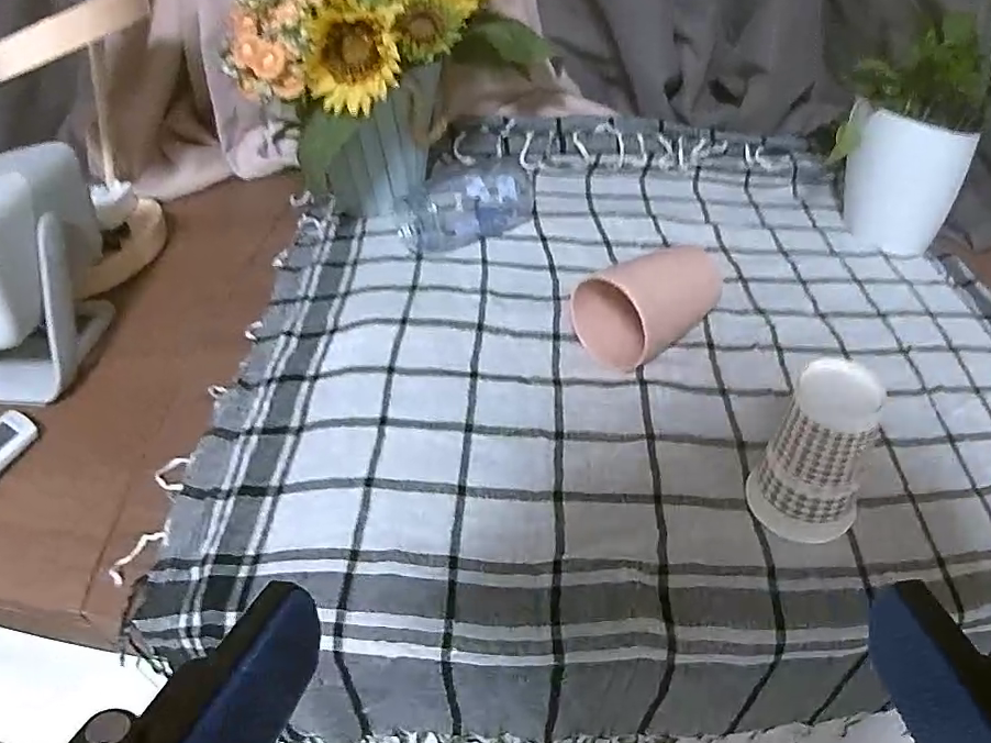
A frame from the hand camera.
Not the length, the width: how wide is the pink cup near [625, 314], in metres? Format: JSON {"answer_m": 0.067}
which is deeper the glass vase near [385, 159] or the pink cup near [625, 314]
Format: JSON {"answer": "glass vase"}
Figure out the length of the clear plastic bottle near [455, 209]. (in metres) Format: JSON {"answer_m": 0.133}
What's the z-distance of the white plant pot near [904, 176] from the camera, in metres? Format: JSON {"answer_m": 0.614}
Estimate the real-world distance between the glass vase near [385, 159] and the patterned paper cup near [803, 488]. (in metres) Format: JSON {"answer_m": 0.498}
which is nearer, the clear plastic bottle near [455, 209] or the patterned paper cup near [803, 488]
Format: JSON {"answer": "patterned paper cup"}
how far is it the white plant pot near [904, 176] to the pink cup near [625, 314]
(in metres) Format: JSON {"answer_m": 0.360}
